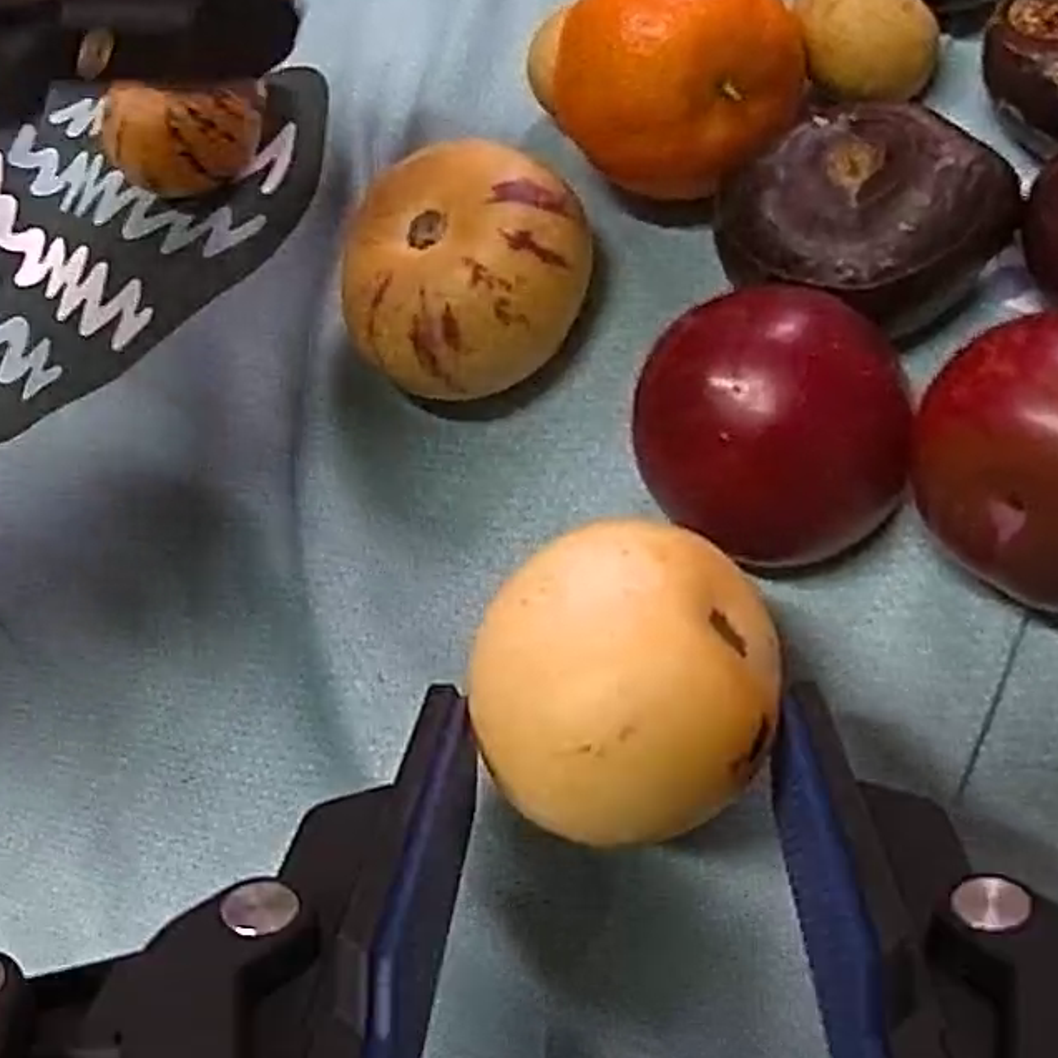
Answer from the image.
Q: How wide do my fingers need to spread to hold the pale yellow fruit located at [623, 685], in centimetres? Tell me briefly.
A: My estimate is 3.5 cm.
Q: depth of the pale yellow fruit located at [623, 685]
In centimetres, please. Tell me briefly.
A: 10.6 cm.
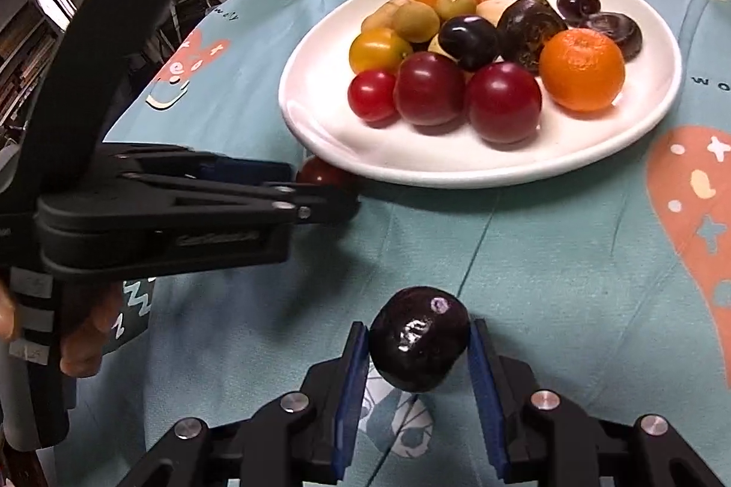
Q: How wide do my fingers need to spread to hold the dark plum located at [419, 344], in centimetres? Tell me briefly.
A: My estimate is 3.0 cm.
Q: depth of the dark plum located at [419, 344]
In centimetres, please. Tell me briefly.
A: 11.2 cm.
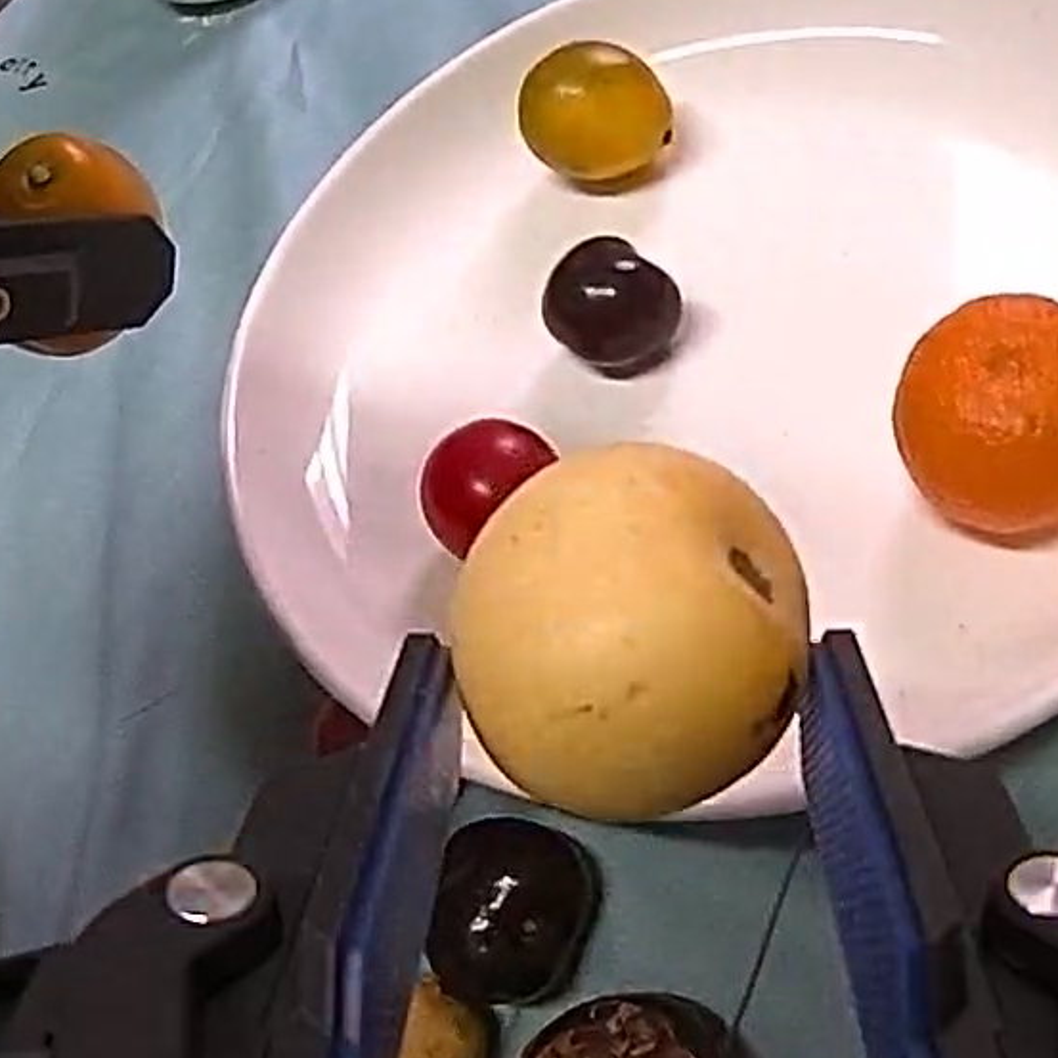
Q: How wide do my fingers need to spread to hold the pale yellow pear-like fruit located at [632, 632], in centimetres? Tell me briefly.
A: My estimate is 3.6 cm.
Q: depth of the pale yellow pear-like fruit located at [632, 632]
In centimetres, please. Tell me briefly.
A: 10.7 cm.
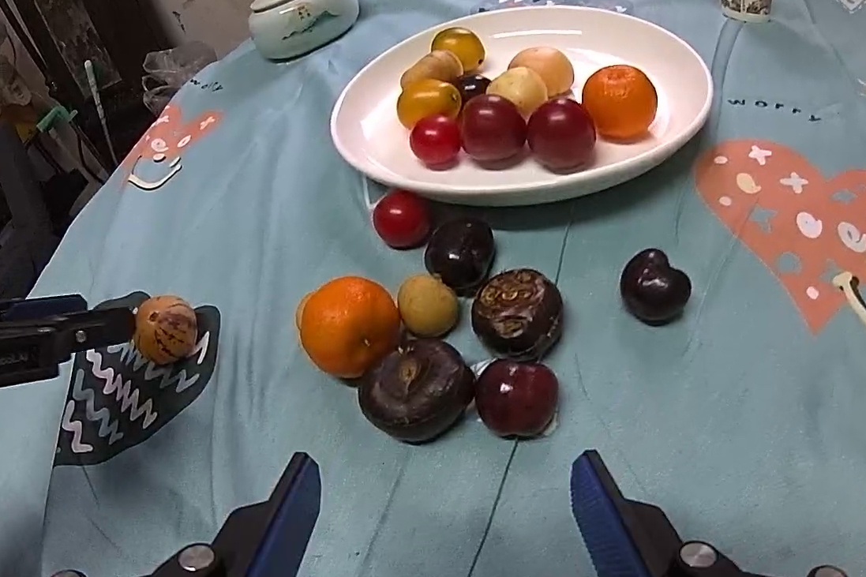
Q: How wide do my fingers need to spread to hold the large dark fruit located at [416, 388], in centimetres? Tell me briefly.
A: My estimate is 4.4 cm.
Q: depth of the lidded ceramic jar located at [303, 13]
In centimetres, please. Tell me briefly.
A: 43.2 cm.
